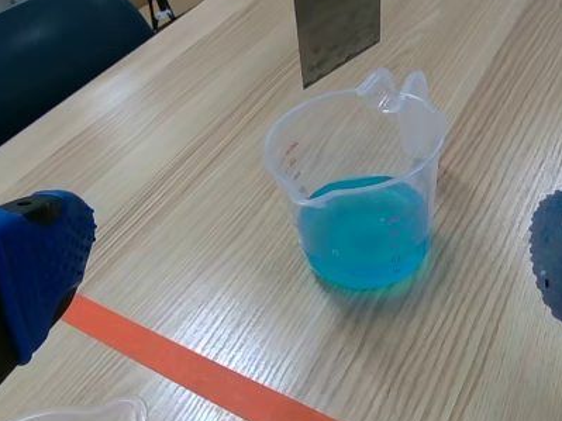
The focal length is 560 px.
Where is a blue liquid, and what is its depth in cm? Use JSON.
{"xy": [364, 240], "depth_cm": 28.4}
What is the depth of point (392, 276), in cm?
30.6
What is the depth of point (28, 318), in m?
0.091
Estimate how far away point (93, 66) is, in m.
0.655
